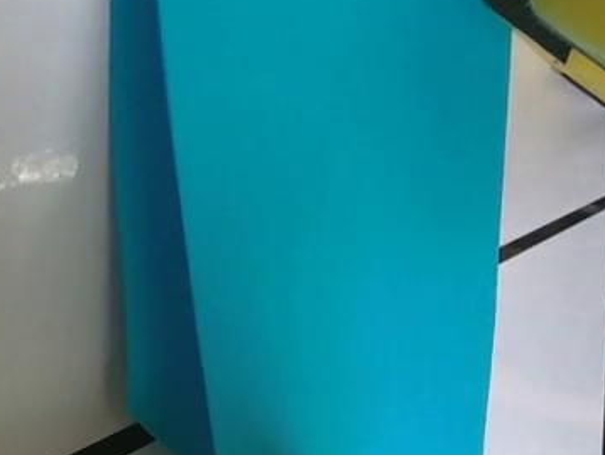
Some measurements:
[INFO] point (299, 97) depth estimate (inches): 4
[INFO] distant one of point (247, 58), point (418, 303): point (418, 303)
[INFO] lens-to-point (41, 12) distance (inches): 3
